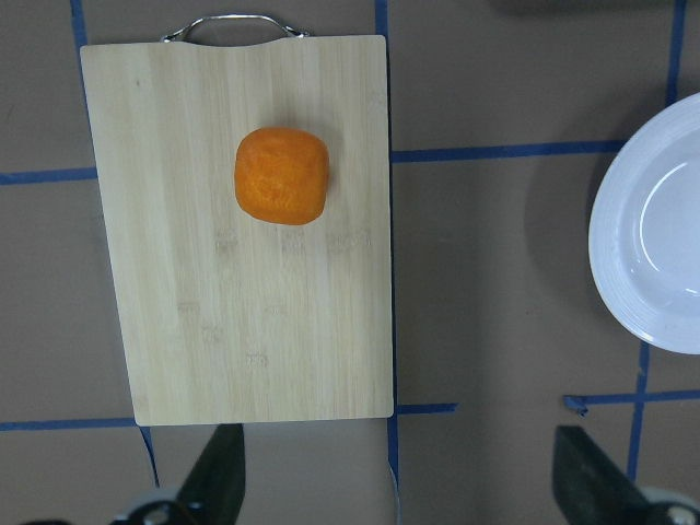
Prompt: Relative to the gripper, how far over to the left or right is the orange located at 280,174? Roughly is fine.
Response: left 6 cm

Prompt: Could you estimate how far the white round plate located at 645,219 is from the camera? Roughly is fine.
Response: roughly 44 cm

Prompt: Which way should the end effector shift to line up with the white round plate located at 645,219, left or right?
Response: right

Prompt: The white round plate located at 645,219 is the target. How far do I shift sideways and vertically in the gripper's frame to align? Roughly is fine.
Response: right 24 cm, up 6 cm

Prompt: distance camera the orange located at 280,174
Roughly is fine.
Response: roughly 36 cm

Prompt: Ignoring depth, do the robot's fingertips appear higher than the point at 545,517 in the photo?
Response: yes

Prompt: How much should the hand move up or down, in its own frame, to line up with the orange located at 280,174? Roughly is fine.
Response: up 10 cm

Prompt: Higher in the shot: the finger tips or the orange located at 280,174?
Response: the orange located at 280,174

